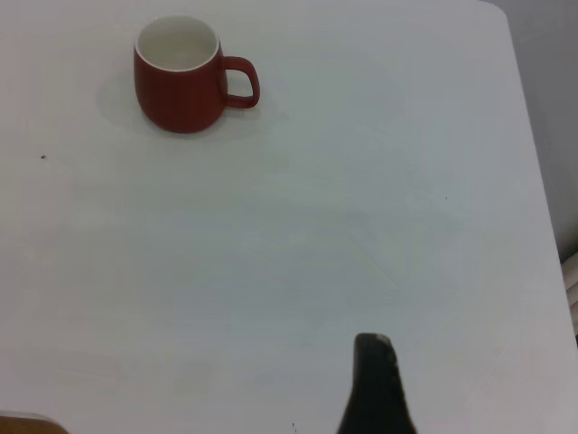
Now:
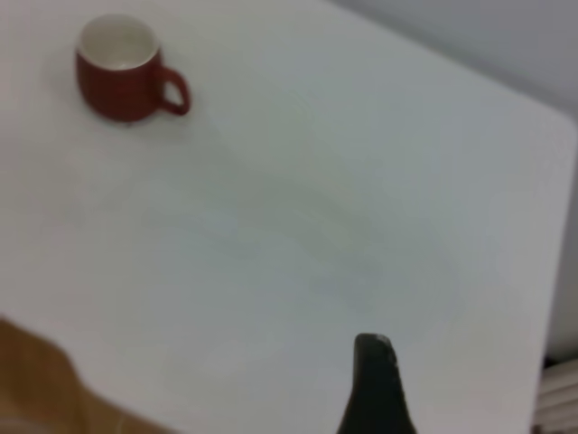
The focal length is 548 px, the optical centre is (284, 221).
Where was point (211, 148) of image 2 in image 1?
[131, 152]
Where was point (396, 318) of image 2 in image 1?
[386, 256]
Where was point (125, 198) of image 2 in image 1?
[55, 234]
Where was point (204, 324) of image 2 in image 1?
[188, 334]
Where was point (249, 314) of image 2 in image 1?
[234, 306]
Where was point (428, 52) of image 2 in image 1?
out of view
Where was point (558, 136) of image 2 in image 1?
[476, 28]
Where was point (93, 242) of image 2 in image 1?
[34, 292]
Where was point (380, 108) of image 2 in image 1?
[293, 57]
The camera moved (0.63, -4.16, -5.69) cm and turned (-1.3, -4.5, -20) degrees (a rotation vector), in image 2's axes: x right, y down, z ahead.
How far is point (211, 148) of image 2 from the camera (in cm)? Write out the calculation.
Same point in image 1: (131, 152)
Lens distortion: small
Corrected for the turn = (131, 152) rotated by (1.3, 4.5, 20) degrees = (209, 101)
Parallax in y = 101 - 148 = -47 px
Pixels from centre = 101 - 221 = -120 px
Depth = (focal length × move down - pixels from centre × move ahead) / parallax = (548 × (-4.16) - (-120) × (-5.69)) / (-47) = (-2279.68 - 682.8) / (-47) = -2962.48 / (-47) = 63.0 cm
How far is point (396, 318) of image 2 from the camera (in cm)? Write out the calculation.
Same point in image 1: (386, 256)
Lens distortion: small
Corrected for the turn = (386, 256) rotated by (1.3, 4.5, 20) degrees = (414, 285)
Parallax in y = 285 - 318 = -33 px
Pixels from centre = 285 - 221 = 64 px
Depth = (focal length × move down - pixels from centre × move ahead) / parallax = (548 × (-4.16) - 64 × (-5.69)) / (-33) = (-2279.68 - (-364.16)) / (-33) = -1915.52 / (-33) = 58.0 cm
